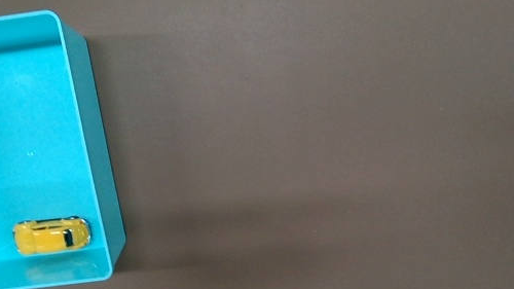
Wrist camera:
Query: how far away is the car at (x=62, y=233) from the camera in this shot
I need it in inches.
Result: Roughly 21.9 inches from the viewpoint.
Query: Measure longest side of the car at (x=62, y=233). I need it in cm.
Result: Roughly 10.4 centimetres at its longest.
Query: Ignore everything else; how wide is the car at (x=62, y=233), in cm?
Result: Probably around 4.6 centimetres.
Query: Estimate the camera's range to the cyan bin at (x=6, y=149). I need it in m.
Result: About 0.565 metres.
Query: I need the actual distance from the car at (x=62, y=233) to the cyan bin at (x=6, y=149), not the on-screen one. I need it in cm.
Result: 14.6 centimetres or so.
